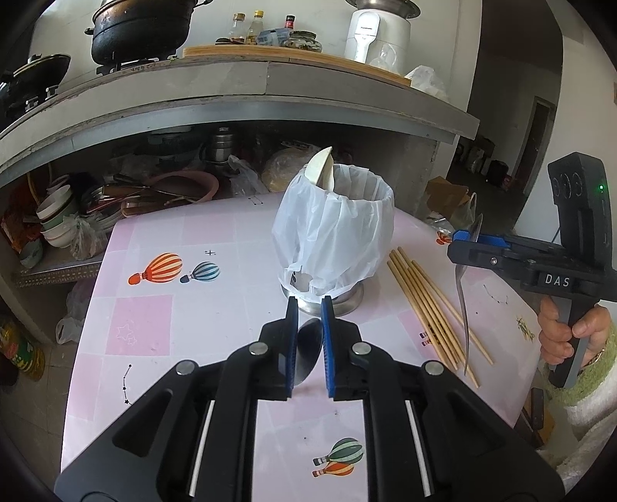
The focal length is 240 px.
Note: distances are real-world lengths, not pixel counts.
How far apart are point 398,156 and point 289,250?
46.6 cm

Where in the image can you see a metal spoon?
(308, 341)

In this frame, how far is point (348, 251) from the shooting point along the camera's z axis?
0.216m

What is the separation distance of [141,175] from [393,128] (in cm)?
72.6

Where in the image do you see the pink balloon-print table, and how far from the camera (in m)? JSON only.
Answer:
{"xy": [146, 320], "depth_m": 0.246}

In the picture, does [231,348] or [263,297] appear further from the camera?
[263,297]

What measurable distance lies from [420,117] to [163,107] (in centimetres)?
50.1

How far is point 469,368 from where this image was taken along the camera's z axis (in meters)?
0.239

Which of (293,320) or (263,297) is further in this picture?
(263,297)

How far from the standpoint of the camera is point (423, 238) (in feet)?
1.591

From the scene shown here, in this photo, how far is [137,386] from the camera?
17.5 centimetres

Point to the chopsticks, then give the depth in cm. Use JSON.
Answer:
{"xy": [431, 301], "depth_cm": 33.4}

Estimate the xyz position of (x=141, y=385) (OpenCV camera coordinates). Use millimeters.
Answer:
(-187, 155, 177)

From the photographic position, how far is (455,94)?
101.8cm

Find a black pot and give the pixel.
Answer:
[139,30]

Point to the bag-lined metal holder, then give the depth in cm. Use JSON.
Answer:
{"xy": [335, 231], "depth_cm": 20.8}

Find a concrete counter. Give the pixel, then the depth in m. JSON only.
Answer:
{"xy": [239, 100], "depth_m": 0.305}

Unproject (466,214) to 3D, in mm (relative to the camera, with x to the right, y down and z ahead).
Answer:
(977, -198, 1241)

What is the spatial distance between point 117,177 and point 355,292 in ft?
2.398

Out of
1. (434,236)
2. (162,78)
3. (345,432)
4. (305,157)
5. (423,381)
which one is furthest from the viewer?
(305,157)

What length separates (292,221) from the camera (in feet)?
0.803

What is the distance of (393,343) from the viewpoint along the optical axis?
27.7cm

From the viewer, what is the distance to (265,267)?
0.357 meters
